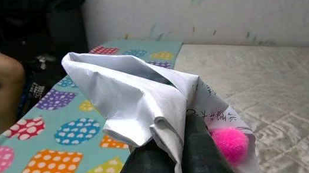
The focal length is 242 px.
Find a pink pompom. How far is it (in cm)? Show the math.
Position in the image: (231, 144)
Opposite edges: (222, 127), (244, 159)
Size in pixels = √((244 − 222)² + (159 − 127)²) = 39 px
Physical size ≈ 1.6 cm
Distance = focal length × physical size / size in pixels = 242 × 1.6 / 39 = 9.9 cm
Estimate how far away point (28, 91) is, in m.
1.242
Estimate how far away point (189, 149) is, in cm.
6.6
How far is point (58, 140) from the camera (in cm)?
67.8
